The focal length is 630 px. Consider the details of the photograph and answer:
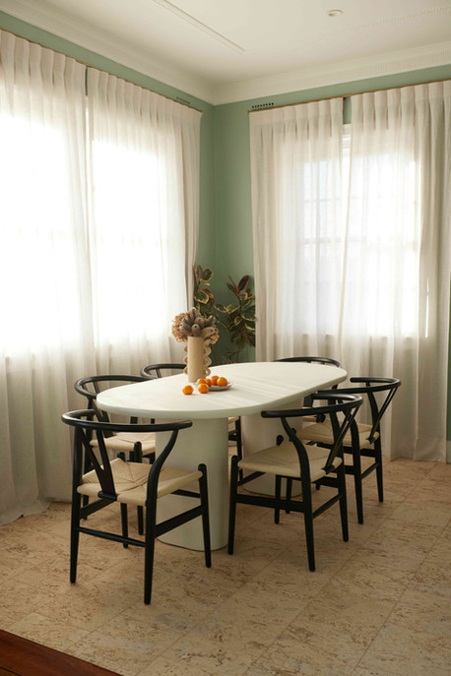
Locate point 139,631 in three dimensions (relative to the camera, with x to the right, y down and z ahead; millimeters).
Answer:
(-344, 1170, 2496)

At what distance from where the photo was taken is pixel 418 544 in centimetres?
330

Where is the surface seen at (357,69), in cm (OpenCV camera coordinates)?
(107, -217, 505)

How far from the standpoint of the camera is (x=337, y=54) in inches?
193

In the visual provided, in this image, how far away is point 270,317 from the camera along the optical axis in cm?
560

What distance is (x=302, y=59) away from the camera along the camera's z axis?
198 inches

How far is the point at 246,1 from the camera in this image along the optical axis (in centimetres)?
392

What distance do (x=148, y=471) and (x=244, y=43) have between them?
3315 mm

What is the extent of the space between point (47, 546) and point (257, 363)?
5.99 feet

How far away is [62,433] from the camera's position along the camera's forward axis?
13.3 ft

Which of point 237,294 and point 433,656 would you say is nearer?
point 433,656

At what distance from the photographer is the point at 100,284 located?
445 cm

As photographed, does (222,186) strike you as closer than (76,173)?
No

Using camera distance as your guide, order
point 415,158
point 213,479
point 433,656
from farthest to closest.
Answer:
1. point 415,158
2. point 213,479
3. point 433,656

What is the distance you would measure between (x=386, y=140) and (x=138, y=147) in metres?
1.95

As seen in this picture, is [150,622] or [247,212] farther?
[247,212]

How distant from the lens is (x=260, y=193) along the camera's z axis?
557cm

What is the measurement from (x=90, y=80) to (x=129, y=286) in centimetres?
145

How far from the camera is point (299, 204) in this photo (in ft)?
17.6

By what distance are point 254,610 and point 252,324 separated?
324cm

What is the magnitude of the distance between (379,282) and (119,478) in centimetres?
293

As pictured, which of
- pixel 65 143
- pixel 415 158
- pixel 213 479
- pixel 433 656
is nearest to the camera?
pixel 433 656

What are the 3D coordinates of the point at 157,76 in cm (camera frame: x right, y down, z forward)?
(-55, -209, 499)
